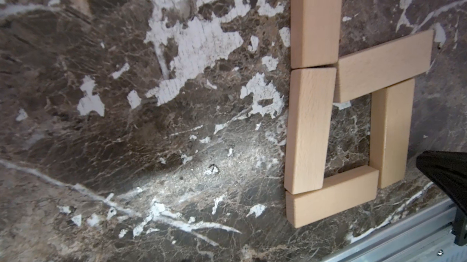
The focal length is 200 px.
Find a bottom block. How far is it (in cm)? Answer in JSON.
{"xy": [349, 188], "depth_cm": 18.4}
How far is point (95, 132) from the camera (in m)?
0.12
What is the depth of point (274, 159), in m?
0.17
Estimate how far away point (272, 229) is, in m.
0.19
